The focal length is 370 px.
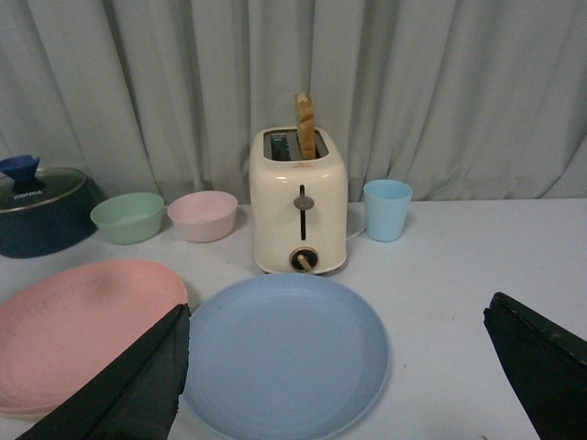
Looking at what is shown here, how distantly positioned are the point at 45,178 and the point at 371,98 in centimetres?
58.0

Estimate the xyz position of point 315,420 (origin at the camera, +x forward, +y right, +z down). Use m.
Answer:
(0.336, 0.020, 0.181)

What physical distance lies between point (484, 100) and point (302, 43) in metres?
0.317

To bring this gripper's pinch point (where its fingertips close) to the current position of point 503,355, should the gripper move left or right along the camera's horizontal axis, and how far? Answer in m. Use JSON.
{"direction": "right", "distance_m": 0.045}

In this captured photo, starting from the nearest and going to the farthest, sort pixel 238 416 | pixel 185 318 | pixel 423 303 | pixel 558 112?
pixel 185 318, pixel 238 416, pixel 423 303, pixel 558 112

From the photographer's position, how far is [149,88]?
579 millimetres

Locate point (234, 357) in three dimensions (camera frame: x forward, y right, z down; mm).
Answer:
(400, -65, 146)

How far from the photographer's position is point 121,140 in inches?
24.42

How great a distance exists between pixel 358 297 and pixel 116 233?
0.401 m

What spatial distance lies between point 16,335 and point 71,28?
42.2 cm

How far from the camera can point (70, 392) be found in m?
0.364

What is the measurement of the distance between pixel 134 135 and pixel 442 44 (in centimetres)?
51.7

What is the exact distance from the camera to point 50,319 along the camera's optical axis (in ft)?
1.492

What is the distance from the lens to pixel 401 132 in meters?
0.641

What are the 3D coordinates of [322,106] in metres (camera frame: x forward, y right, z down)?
(0.601, 0.047, -0.194)

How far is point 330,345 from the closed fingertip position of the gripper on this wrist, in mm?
334

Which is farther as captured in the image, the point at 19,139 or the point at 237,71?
the point at 19,139

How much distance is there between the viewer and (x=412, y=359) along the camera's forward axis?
400 mm

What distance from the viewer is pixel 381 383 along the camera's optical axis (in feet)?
1.150

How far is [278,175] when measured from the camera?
449 millimetres

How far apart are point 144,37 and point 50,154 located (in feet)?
0.924

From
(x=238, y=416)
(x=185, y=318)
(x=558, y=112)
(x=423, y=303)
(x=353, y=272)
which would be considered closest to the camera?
(x=185, y=318)

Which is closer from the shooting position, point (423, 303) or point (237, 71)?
point (423, 303)

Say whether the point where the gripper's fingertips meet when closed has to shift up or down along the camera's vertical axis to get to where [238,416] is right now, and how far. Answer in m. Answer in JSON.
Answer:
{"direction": "down", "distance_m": 0.158}

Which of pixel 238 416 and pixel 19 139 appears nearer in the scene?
pixel 238 416

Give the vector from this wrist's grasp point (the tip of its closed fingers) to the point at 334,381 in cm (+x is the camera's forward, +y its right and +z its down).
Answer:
(27.1, 3.3, 13.8)

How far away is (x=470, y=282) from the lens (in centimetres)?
51.5
